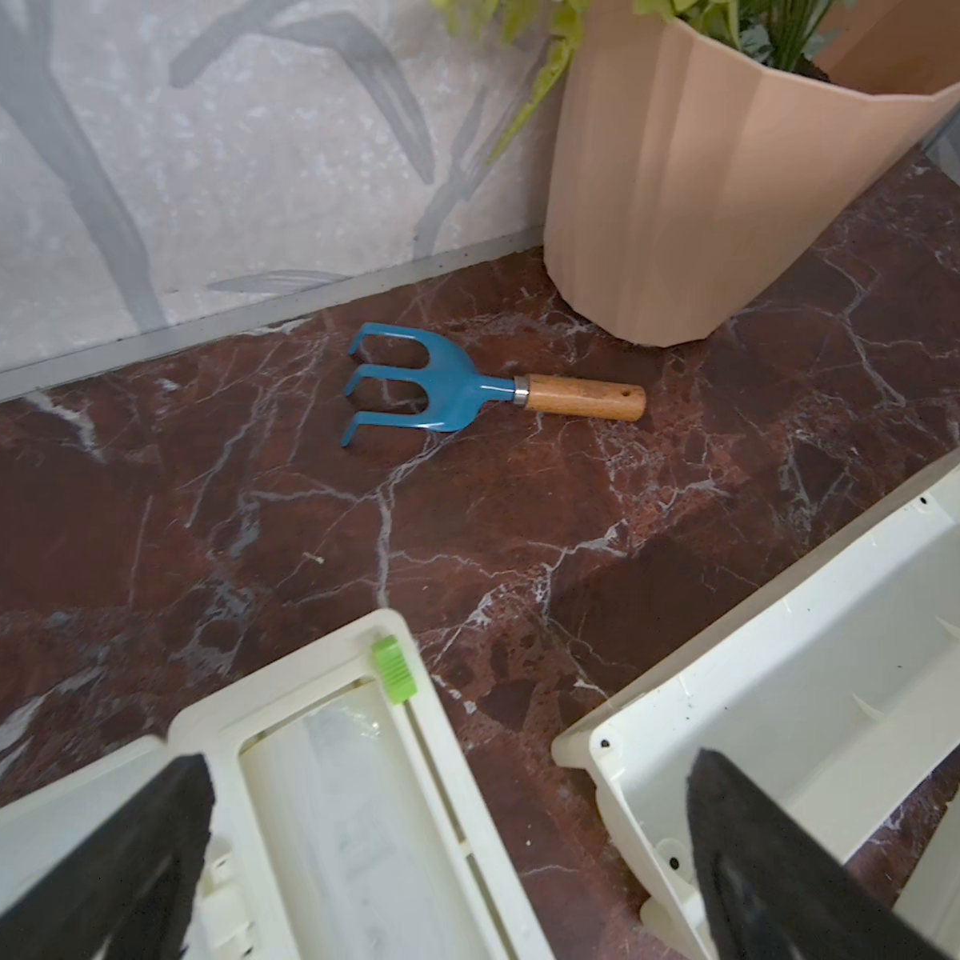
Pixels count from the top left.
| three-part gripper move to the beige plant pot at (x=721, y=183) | right by 137 mm, up by 89 mm, forward by 238 mm |
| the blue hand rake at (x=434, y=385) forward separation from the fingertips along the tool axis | 262 mm |
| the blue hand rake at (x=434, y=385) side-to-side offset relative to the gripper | left by 7 mm |
